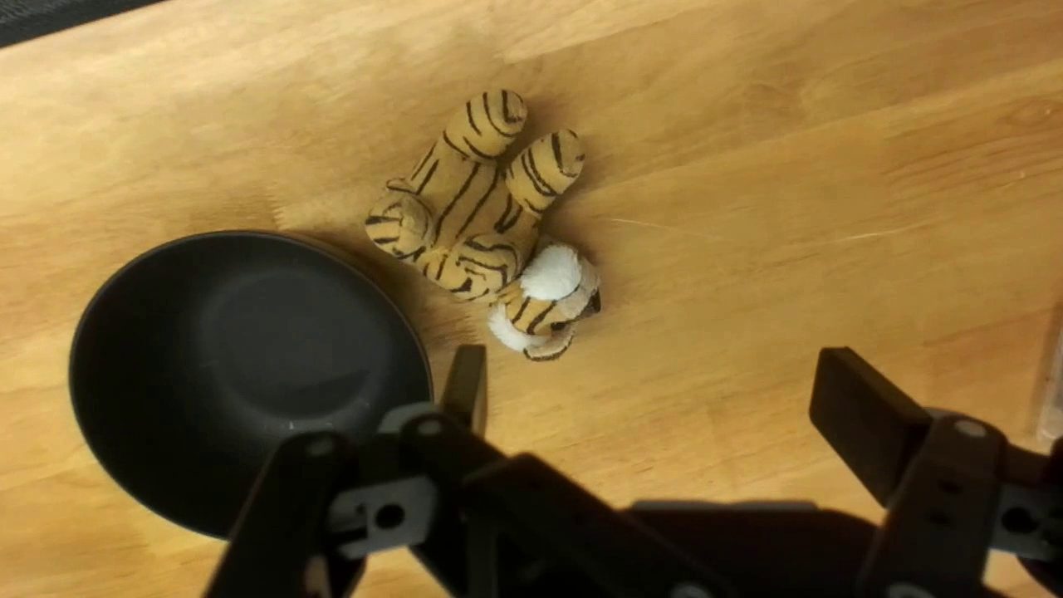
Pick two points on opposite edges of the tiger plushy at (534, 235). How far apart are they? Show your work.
Physical size ≈ 10.5 cm
Edge pixels: (427, 152), (598, 284)
Size in the image = sqrt((598 - 427)^2 + (284 - 152)^2) = 216 px
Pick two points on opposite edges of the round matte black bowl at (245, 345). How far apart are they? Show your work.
Physical size ≈ 15.8 cm
Edge pixels: (95, 453), (364, 275)
Size in the image = sqrt((364 - 95)^2 + (453 - 275)^2) = 323 px
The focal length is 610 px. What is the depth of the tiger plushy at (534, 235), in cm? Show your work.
Depth = focal length * physical size / size in the image = 610 * 10.5 / 216 = 29.7 cm
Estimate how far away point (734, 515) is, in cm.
9.4
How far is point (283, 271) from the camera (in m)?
0.338
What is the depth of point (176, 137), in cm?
32.1
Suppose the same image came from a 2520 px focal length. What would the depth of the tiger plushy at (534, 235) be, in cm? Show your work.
Depth = focal length * physical size / size in the image = 2520 * 10.5 / 216 = 122.5 cm
